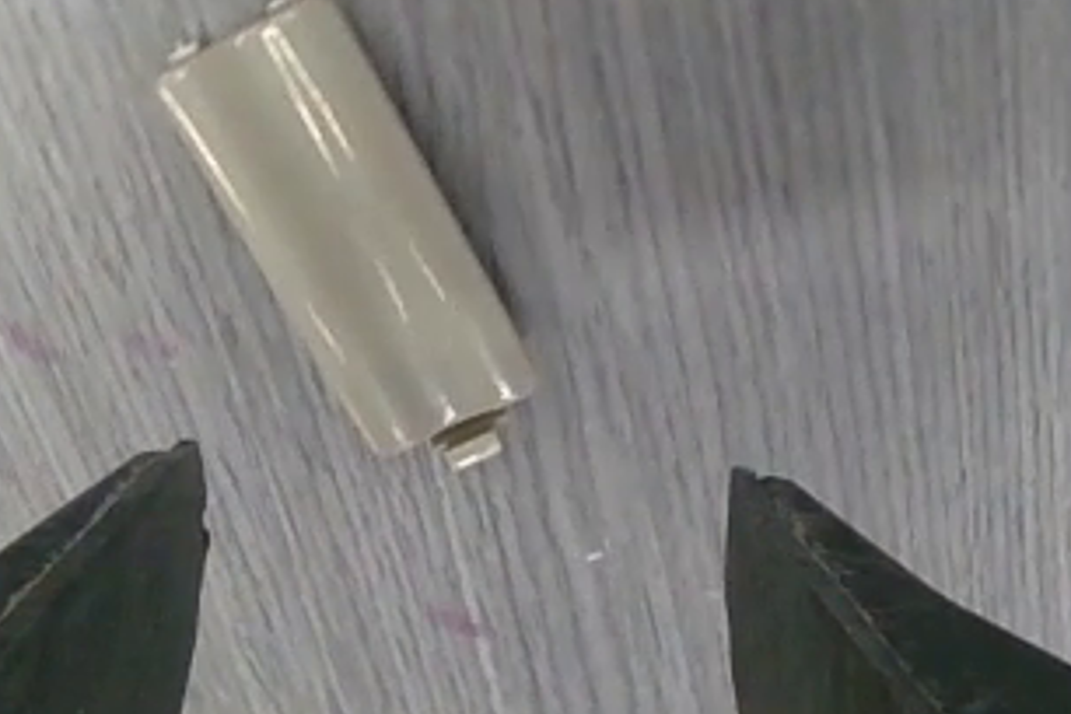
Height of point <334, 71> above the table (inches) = 0
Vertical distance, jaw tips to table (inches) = 2
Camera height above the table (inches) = 7
